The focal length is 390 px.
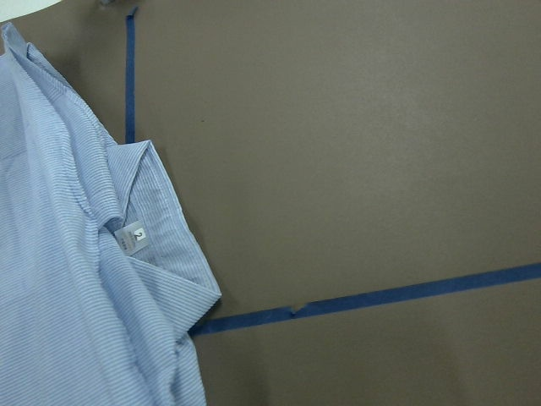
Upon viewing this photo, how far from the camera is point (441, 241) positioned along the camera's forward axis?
0.943 ft

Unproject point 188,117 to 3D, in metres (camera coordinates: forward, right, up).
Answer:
(0.375, -0.080, 0.081)

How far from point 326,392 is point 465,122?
0.234m

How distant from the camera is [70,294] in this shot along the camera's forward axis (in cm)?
31.3

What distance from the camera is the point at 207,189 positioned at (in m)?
0.342

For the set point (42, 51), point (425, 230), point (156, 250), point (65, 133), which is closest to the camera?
point (425, 230)

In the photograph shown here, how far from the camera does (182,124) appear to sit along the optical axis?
14.67 inches

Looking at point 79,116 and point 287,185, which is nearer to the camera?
point 287,185

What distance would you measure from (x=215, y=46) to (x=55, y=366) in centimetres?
32.3

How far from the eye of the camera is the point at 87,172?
13.54 inches

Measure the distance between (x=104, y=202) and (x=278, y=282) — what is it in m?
0.163

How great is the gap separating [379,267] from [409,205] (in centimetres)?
5.5

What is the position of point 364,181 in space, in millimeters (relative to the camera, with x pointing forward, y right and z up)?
(316, 75, 16)

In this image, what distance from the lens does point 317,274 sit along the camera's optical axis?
11.66 inches

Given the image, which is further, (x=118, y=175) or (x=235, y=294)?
(x=118, y=175)

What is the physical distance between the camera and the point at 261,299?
298 millimetres

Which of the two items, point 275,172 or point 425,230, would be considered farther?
point 275,172

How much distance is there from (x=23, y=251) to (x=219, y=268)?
183 mm

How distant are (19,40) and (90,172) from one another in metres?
0.205

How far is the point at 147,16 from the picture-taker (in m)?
0.434

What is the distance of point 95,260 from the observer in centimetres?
31.4

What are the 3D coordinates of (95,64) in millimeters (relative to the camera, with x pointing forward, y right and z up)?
(424, -192, 149)

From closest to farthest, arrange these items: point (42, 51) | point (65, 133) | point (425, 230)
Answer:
point (425, 230), point (65, 133), point (42, 51)
